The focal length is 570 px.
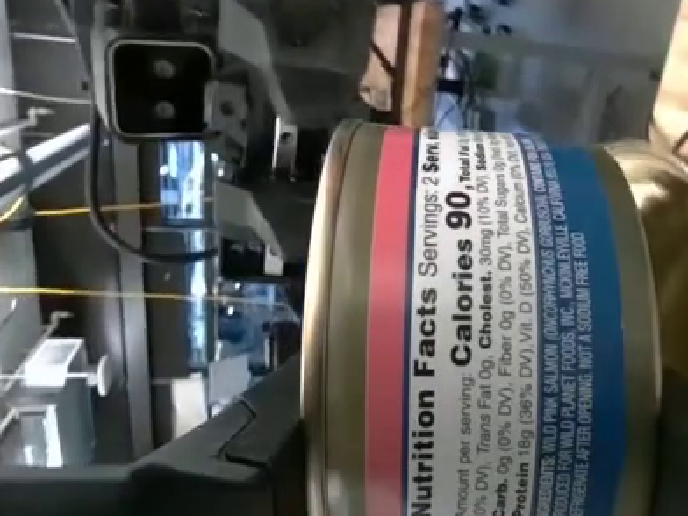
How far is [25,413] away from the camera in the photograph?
3.986 m

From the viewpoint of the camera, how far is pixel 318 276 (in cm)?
7.5

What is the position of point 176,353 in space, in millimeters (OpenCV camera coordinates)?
(-1182, 683, 4199)

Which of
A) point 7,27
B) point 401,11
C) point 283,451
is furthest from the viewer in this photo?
point 7,27

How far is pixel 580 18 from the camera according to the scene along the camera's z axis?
2059 millimetres

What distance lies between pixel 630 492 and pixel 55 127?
438.3 cm

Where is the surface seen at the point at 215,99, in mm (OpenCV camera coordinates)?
(-57, -71, 259)

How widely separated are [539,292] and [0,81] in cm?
441.7

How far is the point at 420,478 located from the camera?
7.0 centimetres

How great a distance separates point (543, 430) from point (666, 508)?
1.8cm

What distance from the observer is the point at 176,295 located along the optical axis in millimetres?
4105

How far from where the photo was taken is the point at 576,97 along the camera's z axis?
2000 millimetres

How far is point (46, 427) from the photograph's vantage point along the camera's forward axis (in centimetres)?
400.1

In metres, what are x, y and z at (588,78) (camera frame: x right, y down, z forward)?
(0.864, -0.635, 1.917)

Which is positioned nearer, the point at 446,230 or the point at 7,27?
the point at 446,230

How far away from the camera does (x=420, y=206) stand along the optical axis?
7.6 centimetres

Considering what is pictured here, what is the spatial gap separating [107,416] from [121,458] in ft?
1.173

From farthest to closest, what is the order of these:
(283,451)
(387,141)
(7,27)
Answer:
(7,27) > (387,141) > (283,451)

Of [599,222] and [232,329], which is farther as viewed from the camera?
[232,329]

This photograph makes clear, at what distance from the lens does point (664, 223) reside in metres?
0.096

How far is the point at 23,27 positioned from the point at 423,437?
447.1cm

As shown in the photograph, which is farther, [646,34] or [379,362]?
[646,34]

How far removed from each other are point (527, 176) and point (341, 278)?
0.031m
